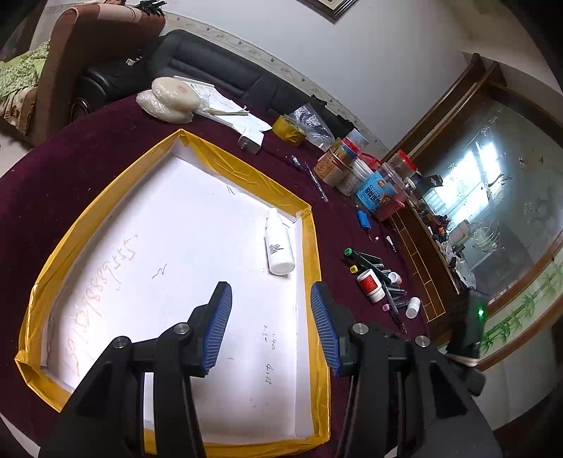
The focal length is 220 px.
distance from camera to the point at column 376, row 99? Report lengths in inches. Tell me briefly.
Roughly 56.9 in from the viewpoint.
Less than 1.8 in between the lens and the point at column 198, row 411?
No
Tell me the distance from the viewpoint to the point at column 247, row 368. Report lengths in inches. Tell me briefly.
The camera is 6.3 in from the point at column 247, row 368.
